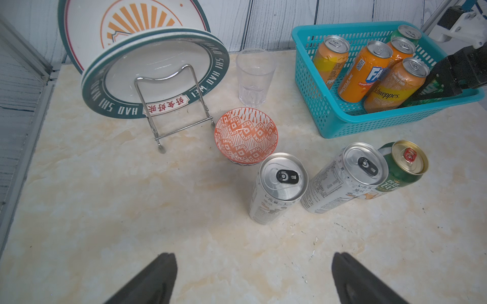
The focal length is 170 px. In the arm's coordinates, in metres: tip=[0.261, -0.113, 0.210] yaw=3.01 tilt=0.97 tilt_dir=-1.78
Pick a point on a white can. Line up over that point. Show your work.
White can: pixel (279, 184)
Where the gripper would land: (236, 258)
Error right in the image ≈ 0.038 m
Error up in the image ≈ 0.064 m
Image right, in the arm's axes = (cos(yaw), sin(yaw)) = (cos(3.01), sin(3.01)) = (-0.991, 0.131)
Image up, in the arm's axes = (-sin(yaw), cos(yaw)) = (-0.131, -0.991)
Move = error right × image right + error up × image up = 0.038 × (-0.991, 0.131) + 0.064 × (-0.131, -0.991) = (-0.046, -0.058) m
Target = tip + move = (0.261, -0.113) + (-0.046, -0.058) = (0.215, -0.171) m
Length of the move = √((-0.046)² + (-0.058)²) = 0.074 m
Lined up already (within 0.02 m)? 0.074 ≥ 0.02, so no
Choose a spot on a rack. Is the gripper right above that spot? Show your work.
Rack: pixel (162, 150)
Where the gripper would land: (236, 258)
Error right in the image ≈ -0.150 m
Error up in the image ≈ 0.176 m
Image right, in the arm's axes = (cos(yaw), sin(yaw)) = (cos(3.01), sin(3.01)) = (-0.991, 0.131)
Image up, in the arm's axes = (-sin(yaw), cos(yaw)) = (-0.131, -0.991)
Move = error right × image right + error up × image up = -0.150 × (-0.991, 0.131) + 0.176 × (-0.131, -0.991) = (0.126, -0.194) m
Target = tip + move = (0.261, -0.113) + (0.126, -0.194) = (0.387, -0.307) m
Length of the move = √(0.126² + (-0.194)²) = 0.231 m
Lined up (within 0.02 m)? 0.231 ≥ 0.02, so no
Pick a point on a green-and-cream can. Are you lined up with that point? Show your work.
Green-and-cream can: pixel (400, 170)
Where the gripper would land: (236, 258)
Error right in the image ≈ 0.222 m
Error up in the image ≈ 0.101 m
Image right, in the arm's axes = (cos(yaw), sin(yaw)) = (cos(3.01), sin(3.01)) = (-0.991, 0.131)
Image up, in the arm's axes = (-sin(yaw), cos(yaw)) = (-0.131, -0.991)
Move = error right × image right + error up × image up = 0.222 × (-0.991, 0.131) + 0.101 × (-0.131, -0.991) = (-0.233, -0.071) m
Target = tip + move = (0.261, -0.113) + (-0.233, -0.071) = (0.028, -0.184) m
Length of the move = √((-0.233)² + (-0.071)²) = 0.244 m
Lined up (within 0.02 m)? 0.244 ≥ 0.02, so no
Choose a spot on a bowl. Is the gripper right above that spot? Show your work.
Bowl: pixel (246, 134)
Where the gripper would land: (236, 258)
Error right in the image ≈ 0.014 m
Error up in the image ≈ 0.213 m
Image right, in the arm's axes = (cos(yaw), sin(yaw)) = (cos(3.01), sin(3.01)) = (-0.991, 0.131)
Image up, in the arm's axes = (-sin(yaw), cos(yaw)) = (-0.131, -0.991)
Move = error right × image right + error up × image up = 0.014 × (-0.991, 0.131) + 0.213 × (-0.131, -0.991) = (-0.042, -0.209) m
Target = tip + move = (0.261, -0.113) + (-0.042, -0.209) = (0.219, -0.322) m
Length of the move = √((-0.042)² + (-0.209)²) = 0.213 m
Lined up (within 0.02 m)? 0.213 ≥ 0.02, so no
